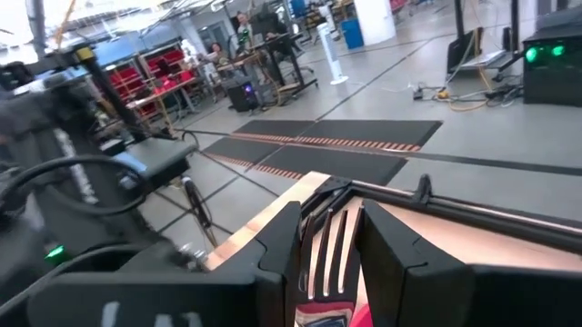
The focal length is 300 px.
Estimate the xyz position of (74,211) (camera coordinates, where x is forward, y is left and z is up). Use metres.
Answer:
(0.254, 0.191, -0.038)

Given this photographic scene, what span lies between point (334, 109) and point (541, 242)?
132.17 inches

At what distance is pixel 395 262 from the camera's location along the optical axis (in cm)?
6.9

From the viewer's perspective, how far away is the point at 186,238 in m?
2.312

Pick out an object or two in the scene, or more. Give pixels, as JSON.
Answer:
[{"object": "tines", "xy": [327, 238]}]

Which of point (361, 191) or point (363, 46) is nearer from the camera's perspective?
point (361, 191)

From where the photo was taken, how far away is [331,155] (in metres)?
2.636

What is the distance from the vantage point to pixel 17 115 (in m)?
0.279

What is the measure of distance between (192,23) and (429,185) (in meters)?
5.781

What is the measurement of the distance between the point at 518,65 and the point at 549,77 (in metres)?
0.900

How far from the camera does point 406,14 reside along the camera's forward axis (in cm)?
608.8

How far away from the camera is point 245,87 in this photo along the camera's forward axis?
4884 millimetres

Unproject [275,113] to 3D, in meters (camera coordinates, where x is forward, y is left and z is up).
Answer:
(4.388, 0.283, 0.797)

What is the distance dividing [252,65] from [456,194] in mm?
4111

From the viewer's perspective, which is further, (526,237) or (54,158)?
(526,237)

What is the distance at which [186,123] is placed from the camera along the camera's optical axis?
5.697 metres

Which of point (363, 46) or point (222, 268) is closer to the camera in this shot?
point (222, 268)

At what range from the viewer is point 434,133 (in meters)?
2.377
